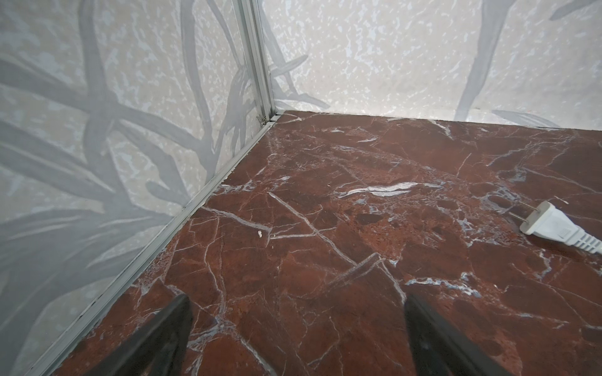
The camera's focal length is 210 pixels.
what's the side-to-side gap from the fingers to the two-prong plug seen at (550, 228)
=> right 22.5 cm
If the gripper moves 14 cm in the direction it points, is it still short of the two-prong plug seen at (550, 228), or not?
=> no
